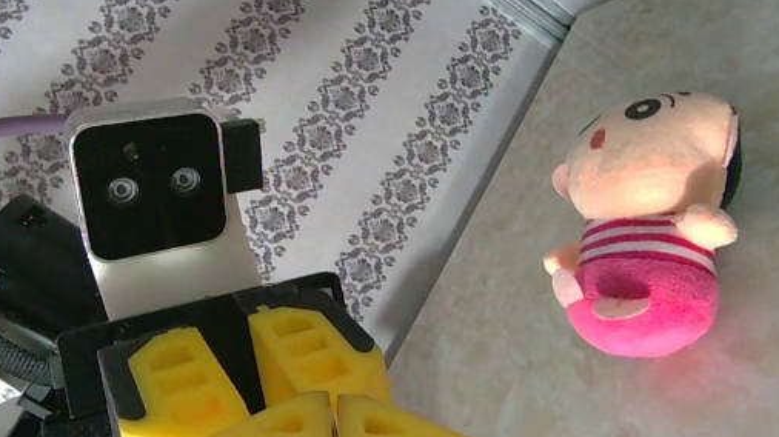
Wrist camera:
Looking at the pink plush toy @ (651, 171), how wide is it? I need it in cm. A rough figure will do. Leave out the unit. 9
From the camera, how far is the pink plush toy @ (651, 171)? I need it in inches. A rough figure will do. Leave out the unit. 14
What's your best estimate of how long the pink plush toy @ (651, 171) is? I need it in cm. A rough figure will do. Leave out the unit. 17
